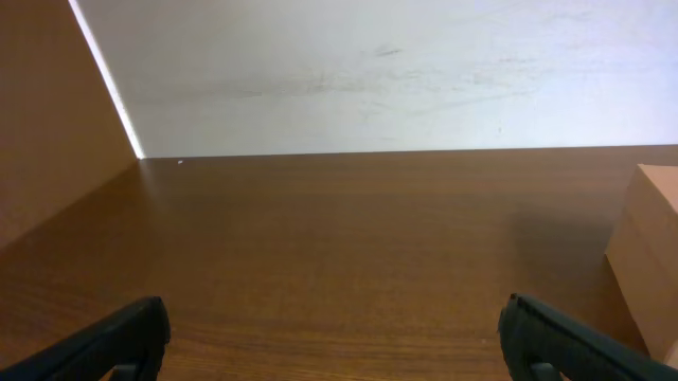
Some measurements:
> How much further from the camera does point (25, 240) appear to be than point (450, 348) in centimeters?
20.4 cm
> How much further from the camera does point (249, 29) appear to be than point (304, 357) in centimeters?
27.8 cm
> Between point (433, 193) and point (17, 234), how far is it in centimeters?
59.4 cm
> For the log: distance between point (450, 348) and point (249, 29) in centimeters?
53.6 cm
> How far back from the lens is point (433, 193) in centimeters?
48.4 cm
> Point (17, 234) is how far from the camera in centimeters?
48.5 cm
